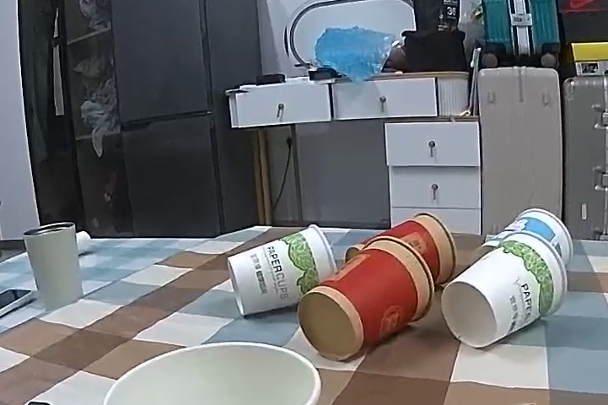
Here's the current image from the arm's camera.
**Edge to edge, how wide is the red cup at column 378, row 295 in metres?**
~0.058m

**From where this photo was taken, how far away is the red cup at column 378, row 295 in metres?**
~0.350m

**How long is the red cup at column 378, row 295 please in metres?**
~0.104m

